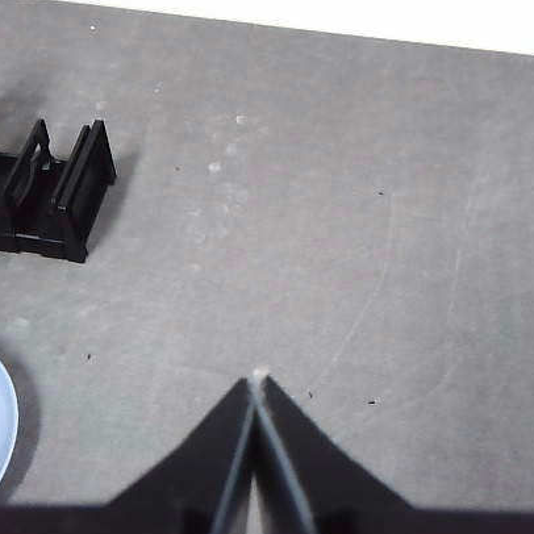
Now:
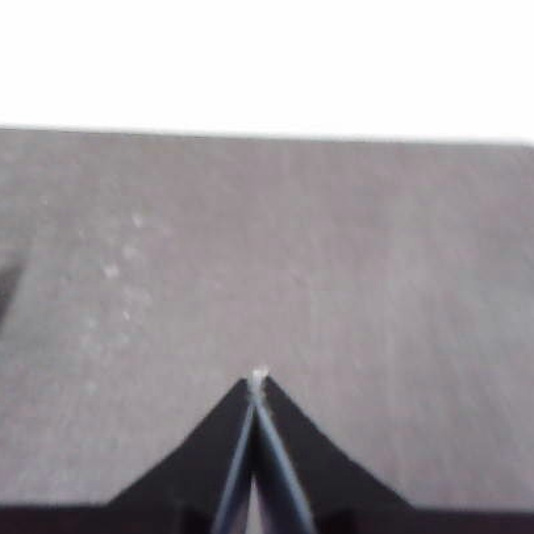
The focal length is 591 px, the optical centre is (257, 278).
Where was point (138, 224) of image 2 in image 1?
[240, 121]
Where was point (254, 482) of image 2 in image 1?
on the gripper
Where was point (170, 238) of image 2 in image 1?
[268, 138]
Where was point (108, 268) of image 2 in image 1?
[212, 164]
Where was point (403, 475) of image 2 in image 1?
[450, 373]
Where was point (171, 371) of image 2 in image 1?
[262, 263]
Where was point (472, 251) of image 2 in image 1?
out of view
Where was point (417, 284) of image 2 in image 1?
[494, 206]
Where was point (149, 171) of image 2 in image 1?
[252, 66]
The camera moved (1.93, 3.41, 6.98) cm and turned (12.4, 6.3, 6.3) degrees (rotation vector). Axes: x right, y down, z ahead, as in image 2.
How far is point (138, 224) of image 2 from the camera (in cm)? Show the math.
Same point in image 1: (240, 121)
Lens distortion: small
Corrected for the turn = (240, 121) rotated by (-12.4, -6.3, -6.3) degrees = (166, 258)
Disparity in y = 258 - 224 = 34 px
Pixels from centre = 258 - 278 = -20 px
Depth = (focal length · move down - pixels from centre · move ahead) / disparity = (591 · 3.41 - (-20) · 6.98) / 34 = (2015.31 - (-139.6)) / 34 = 2154.91 / 34 = 63.4 cm
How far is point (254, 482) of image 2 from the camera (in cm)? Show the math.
Same point in image 1: it moves with the camera, so can't triangulate
Estimated depth ≈ 12.1 cm
